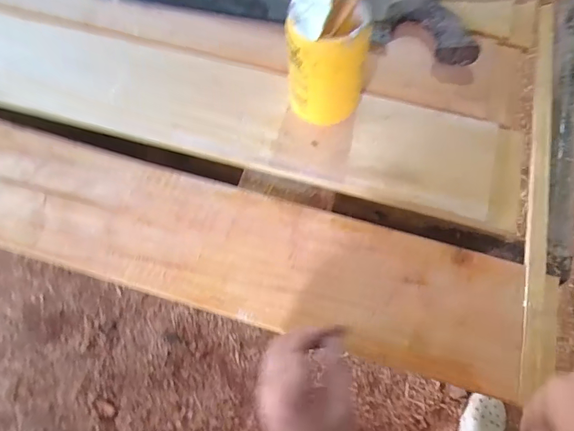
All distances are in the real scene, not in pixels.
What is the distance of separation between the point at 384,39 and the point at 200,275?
429 mm

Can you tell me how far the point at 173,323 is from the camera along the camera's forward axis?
1.289 metres

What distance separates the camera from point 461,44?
544 millimetres

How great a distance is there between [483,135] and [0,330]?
57.47 inches

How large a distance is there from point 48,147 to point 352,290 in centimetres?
45.5

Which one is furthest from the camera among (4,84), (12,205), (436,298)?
(4,84)

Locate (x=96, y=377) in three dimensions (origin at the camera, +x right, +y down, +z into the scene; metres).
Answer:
(-0.564, 0.480, 1.224)

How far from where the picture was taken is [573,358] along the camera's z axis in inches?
46.32

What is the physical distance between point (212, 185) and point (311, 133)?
15.2 cm

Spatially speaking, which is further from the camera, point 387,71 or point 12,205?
point 387,71

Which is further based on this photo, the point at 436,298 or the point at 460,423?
the point at 460,423

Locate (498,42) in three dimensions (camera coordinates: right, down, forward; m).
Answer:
(0.314, -0.255, 0.589)

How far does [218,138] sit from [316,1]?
0.742ft

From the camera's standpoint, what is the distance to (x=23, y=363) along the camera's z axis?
48.41 inches

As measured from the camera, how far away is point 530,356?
0.424 m

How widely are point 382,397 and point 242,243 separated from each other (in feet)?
3.002

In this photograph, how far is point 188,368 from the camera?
1237 millimetres

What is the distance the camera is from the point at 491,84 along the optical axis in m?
0.569

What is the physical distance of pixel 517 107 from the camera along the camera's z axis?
0.559 meters

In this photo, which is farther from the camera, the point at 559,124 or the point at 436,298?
the point at 559,124

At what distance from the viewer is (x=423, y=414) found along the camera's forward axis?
1160 millimetres

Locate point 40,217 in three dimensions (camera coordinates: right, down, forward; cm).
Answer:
(-30.6, 0.3, 51.4)

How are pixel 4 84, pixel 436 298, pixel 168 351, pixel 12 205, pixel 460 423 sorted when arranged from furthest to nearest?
pixel 168 351 > pixel 460 423 > pixel 4 84 > pixel 12 205 > pixel 436 298
